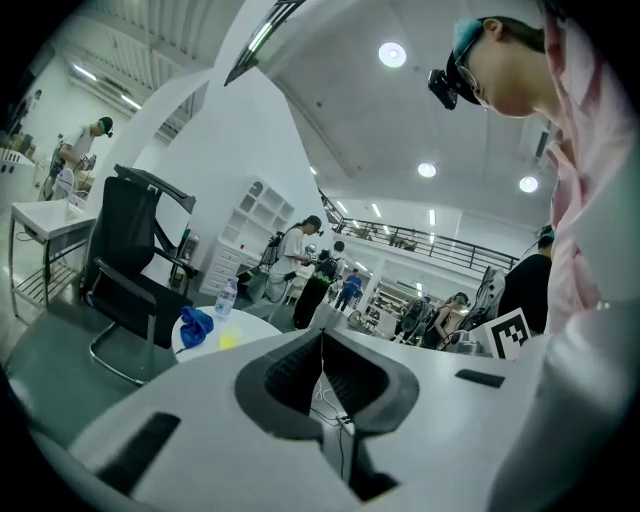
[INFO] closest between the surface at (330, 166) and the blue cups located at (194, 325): The blue cups located at (194, 325).
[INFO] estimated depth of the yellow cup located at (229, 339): 0.4 m.
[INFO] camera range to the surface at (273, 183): 2.5 m.
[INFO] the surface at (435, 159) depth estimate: 3.8 m.
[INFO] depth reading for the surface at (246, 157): 2.0 m.
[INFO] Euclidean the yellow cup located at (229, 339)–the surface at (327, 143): 7.1 m.
